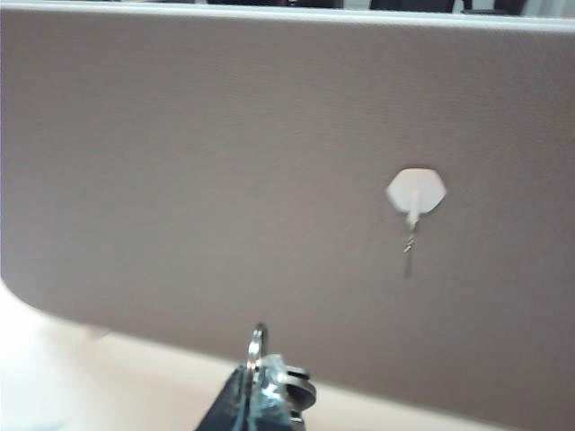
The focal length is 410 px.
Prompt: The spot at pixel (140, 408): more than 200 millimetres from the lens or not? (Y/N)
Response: Y.

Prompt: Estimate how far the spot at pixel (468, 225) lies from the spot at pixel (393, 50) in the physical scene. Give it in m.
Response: About 0.115 metres.

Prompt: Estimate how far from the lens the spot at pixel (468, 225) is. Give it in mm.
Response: 251 millimetres.

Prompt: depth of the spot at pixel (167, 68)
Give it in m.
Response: About 0.244 metres from the camera.

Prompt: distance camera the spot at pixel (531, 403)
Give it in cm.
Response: I'd estimate 33.2 centimetres.

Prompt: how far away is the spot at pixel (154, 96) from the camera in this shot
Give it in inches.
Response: That's 10.2 inches.

